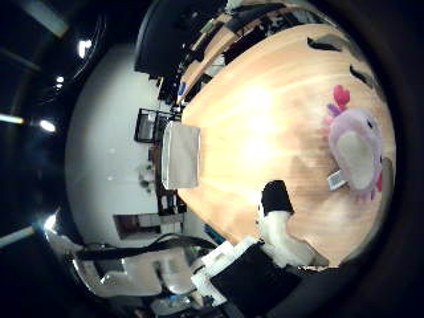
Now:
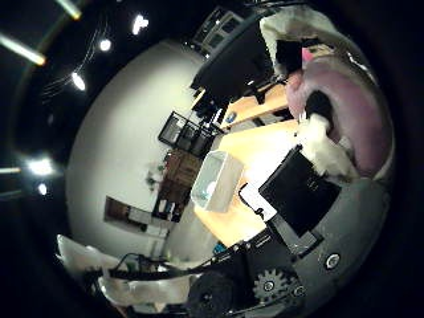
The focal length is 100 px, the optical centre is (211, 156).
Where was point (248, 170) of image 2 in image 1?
[204, 133]
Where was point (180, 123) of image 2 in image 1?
[151, 117]
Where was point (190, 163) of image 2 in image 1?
hidden
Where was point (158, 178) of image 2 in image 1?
[150, 178]
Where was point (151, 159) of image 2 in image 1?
[137, 163]
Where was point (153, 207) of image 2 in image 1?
[156, 207]
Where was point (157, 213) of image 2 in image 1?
[163, 212]
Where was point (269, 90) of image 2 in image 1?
[207, 47]
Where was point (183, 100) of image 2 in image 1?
[147, 94]
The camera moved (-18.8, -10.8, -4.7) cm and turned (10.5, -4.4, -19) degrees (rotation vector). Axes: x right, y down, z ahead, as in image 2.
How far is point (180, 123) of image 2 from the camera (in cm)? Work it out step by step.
Same point in image 1: (151, 117)
Lens distortion: too large to triangulate
Depth by eye ≈ 256.2 cm
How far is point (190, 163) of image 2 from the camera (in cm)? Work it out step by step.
Same point in image 1: hidden, so can't triangulate
Depth by eye ≈ 254.6 cm
